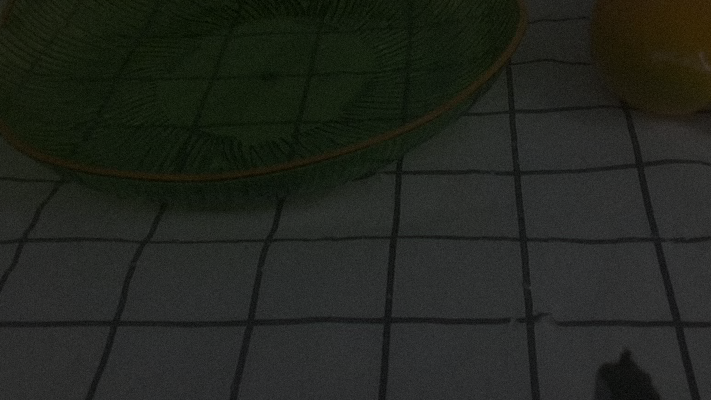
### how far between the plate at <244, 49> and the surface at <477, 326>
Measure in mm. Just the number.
218

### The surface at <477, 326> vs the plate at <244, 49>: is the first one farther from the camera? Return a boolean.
False

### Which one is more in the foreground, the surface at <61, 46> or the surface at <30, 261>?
surface at <30, 261>

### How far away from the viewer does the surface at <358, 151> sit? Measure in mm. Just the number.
299

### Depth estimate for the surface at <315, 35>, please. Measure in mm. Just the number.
437

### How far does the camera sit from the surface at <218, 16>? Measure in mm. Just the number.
459

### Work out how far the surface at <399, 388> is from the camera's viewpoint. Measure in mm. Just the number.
264

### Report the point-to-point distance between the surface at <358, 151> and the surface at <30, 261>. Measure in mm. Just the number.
135

